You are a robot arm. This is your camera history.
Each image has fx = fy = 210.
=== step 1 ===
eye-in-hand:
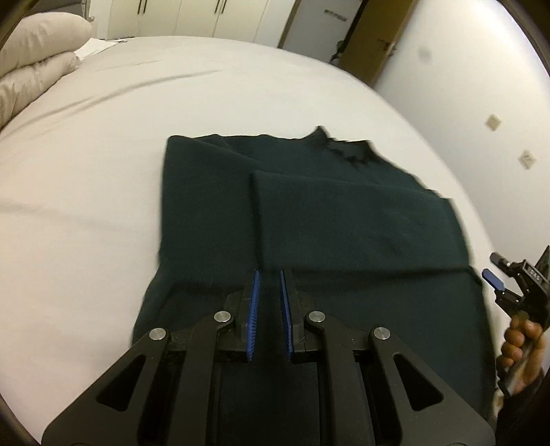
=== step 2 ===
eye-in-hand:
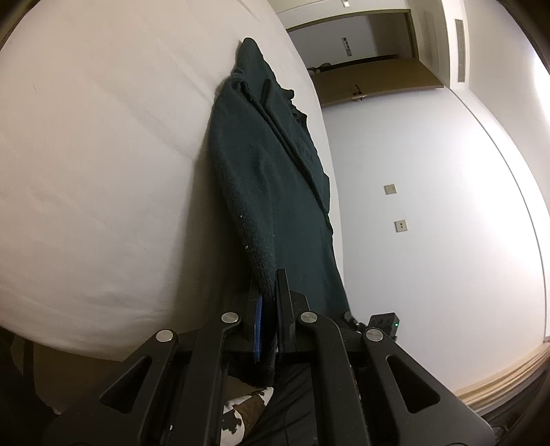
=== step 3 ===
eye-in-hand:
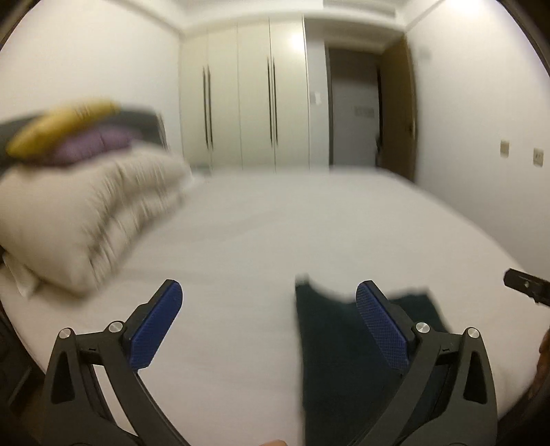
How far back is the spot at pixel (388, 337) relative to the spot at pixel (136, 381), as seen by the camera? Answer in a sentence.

It's 3.3 cm farther away.

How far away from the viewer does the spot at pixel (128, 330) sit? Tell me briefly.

About 6.1 cm from the camera.

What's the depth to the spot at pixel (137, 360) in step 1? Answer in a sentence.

I'd say 5.0 cm.

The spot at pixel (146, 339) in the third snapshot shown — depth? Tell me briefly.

6.7 cm from the camera.

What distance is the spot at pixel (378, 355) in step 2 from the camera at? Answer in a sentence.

The depth is 5.5 cm.

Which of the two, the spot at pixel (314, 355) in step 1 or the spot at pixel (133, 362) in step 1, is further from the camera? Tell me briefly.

Looks like the spot at pixel (314, 355) in step 1.

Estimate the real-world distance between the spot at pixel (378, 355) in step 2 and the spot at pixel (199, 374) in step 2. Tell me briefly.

Just about 5.7 cm.

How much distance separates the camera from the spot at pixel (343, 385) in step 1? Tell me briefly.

Depth: 4.5 cm.

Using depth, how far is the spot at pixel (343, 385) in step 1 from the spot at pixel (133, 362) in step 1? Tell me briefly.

6.7 cm

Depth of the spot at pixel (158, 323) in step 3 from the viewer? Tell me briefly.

8.0 cm, roughly.

